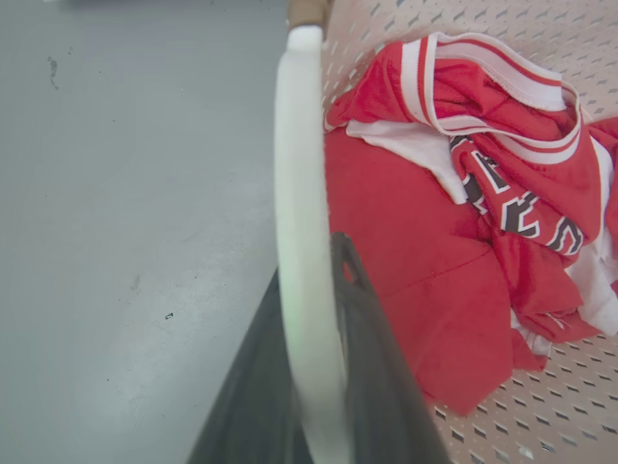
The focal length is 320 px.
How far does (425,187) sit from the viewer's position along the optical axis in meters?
0.213

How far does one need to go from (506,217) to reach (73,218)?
49.4 cm

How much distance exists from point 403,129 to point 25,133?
0.491m

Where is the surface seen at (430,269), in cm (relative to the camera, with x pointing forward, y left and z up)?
(20.5, -8.1, -2.4)

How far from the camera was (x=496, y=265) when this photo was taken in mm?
212

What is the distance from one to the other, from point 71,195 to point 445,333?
0.474 m

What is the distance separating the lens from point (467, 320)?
0.205m

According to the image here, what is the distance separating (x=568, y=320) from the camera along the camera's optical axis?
0.236 meters

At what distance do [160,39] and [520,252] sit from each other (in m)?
0.489

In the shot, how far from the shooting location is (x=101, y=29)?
1.374 ft

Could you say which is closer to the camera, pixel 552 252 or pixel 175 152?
pixel 552 252

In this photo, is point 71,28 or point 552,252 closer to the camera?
point 552,252

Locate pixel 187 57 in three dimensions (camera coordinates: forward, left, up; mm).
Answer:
(424, 163, 234)

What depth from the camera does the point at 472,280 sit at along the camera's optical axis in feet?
0.672

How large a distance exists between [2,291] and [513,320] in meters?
0.597

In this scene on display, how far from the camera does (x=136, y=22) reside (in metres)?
0.420

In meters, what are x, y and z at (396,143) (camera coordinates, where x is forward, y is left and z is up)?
(0.210, -0.060, 0.060)

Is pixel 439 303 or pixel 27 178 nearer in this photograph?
pixel 439 303

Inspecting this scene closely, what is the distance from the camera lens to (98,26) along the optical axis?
16.47 inches

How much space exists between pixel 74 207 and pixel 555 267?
1.741ft

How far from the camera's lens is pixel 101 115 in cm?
42.5
